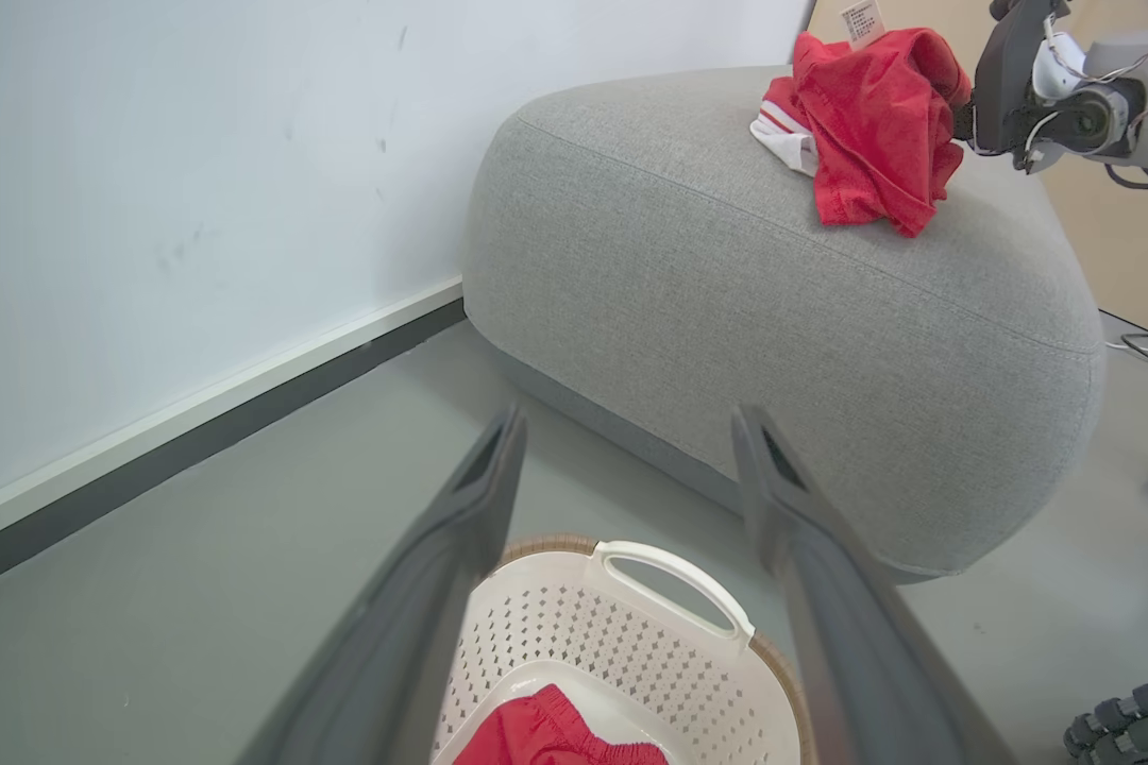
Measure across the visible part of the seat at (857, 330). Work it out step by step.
Physical span ≈ 51.6 cm
Endpoints: (481, 164), (1090, 433)
Span in the image = sqrt((1090 - 481)^2 + (433 - 164)^2) = 666 px
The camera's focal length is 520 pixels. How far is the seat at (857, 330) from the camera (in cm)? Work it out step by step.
Depth = focal length * physical span / span in the image = 520 * 51.6 / 666 = 40.3 cm
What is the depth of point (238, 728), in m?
0.337
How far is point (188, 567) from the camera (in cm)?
40.4
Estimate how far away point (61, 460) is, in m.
0.369
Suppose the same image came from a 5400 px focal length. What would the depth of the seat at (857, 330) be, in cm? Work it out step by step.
Depth = focal length * physical span / span in the image = 5400 * 51.6 / 666 = 418.4 cm
